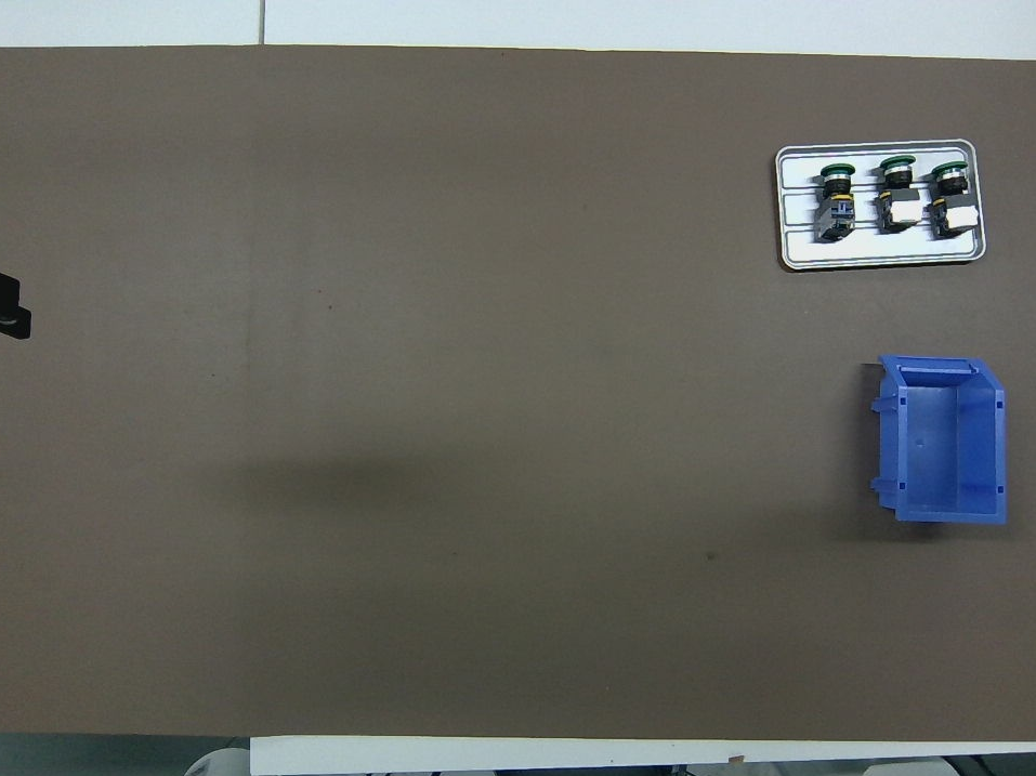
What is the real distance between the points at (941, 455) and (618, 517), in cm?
37.8
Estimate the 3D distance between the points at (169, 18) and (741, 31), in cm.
68.6
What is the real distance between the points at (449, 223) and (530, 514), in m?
0.352
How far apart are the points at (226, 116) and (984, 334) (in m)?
0.922
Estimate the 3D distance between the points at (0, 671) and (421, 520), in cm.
48.6
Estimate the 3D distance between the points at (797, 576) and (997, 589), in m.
0.226
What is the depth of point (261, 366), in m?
0.847
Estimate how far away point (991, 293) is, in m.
0.866
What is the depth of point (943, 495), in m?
0.842
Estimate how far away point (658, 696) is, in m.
0.821
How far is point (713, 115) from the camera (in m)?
0.882
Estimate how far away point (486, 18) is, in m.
0.888
